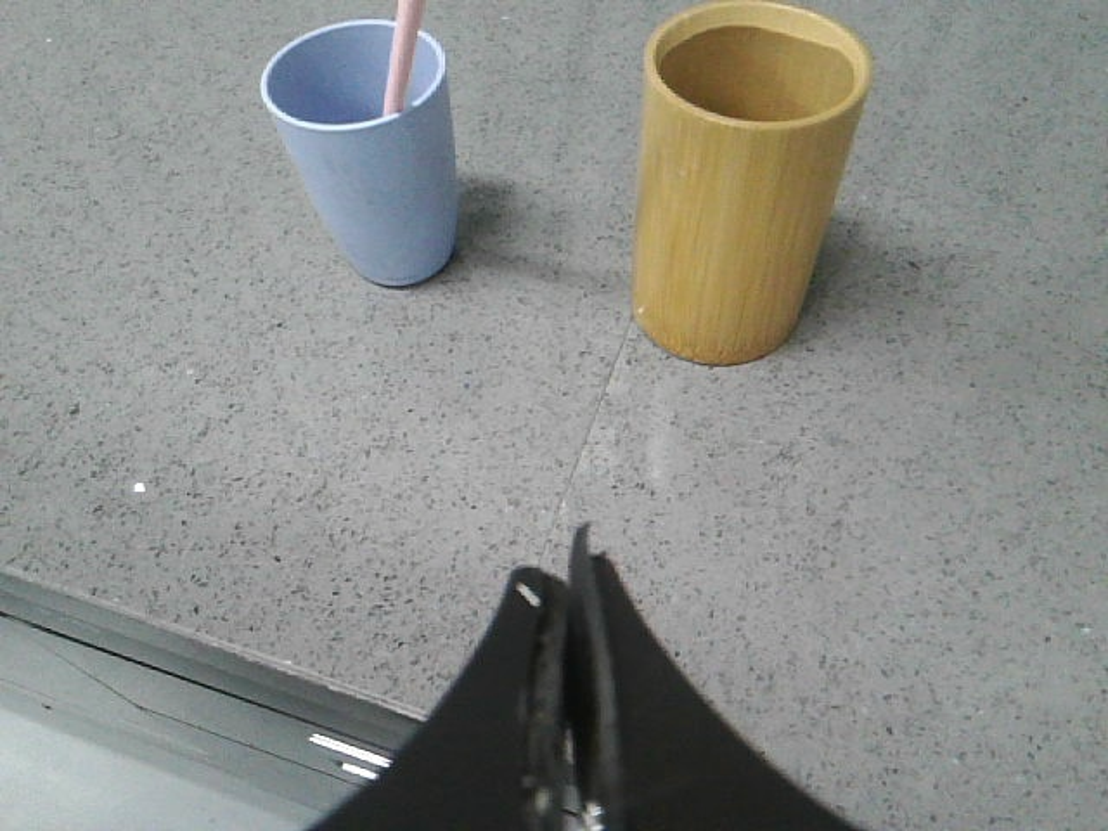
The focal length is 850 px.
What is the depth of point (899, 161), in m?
0.473
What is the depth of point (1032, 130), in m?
0.482
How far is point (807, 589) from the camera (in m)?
0.329
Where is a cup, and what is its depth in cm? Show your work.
Position in the image: (366, 154)
Edges: (304, 181), (451, 125)
Size in pixels = √((451 − 304)² + (181 − 125)²) = 157 px
Physical size ≈ 6.9 cm
Distance = focal length × physical size ÷ size in pixels = 850 × 6.9 ÷ 157 = 37.4 cm
